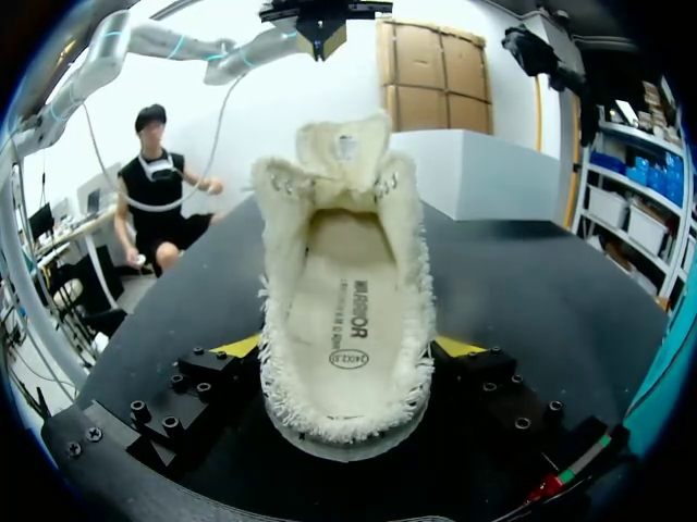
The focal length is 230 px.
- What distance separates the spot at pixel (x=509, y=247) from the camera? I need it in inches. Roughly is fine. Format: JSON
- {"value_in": 10}
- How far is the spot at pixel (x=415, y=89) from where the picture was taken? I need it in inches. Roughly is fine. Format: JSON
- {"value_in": 44}
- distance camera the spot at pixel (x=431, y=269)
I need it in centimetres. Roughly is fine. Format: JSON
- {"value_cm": 21}
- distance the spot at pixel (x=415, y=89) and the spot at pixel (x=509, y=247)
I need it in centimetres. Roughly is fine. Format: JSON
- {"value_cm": 136}
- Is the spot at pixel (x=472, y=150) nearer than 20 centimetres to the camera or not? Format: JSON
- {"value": false}
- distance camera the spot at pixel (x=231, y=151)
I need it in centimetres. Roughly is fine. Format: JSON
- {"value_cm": 130}
